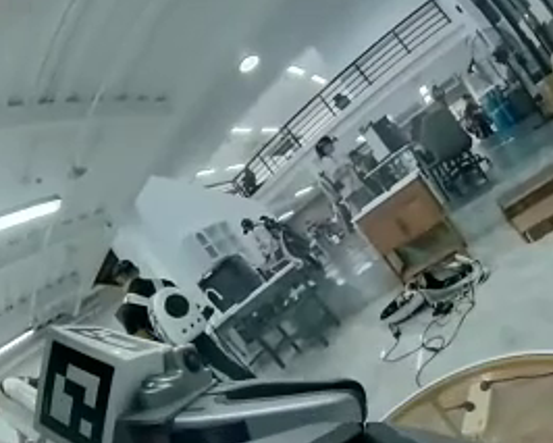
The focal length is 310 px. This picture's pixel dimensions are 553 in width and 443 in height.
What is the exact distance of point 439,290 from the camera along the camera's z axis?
1.71 metres

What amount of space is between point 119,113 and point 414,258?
2940mm

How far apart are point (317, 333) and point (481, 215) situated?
6.516ft

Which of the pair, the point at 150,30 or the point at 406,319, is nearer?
the point at 406,319

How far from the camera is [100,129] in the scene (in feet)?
9.65

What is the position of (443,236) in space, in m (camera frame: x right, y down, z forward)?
(1.377, 0.093, 2.348)

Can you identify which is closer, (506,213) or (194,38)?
(506,213)

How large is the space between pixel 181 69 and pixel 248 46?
687mm

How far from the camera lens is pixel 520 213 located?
5.829ft

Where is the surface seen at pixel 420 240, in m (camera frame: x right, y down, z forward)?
(1.224, 0.139, 2.475)

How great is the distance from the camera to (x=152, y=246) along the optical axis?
4120mm

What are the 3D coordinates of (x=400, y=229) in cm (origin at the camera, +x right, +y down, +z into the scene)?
(92.5, 4.7, 223.7)

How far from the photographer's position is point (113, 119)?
2772mm

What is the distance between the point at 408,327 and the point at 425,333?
0.23 metres

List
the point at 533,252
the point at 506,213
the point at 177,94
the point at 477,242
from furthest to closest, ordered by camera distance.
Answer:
the point at 177,94
the point at 477,242
the point at 506,213
the point at 533,252

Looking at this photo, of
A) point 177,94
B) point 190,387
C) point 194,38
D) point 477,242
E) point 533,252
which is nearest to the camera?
point 190,387

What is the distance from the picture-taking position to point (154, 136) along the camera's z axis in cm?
351.0

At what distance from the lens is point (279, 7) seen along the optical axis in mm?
2712

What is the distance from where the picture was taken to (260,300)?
9.819 feet

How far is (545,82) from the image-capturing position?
2.94m

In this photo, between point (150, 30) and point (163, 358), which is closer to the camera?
point (163, 358)

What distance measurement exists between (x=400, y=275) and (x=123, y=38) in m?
2.90

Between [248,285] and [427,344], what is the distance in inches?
112.21
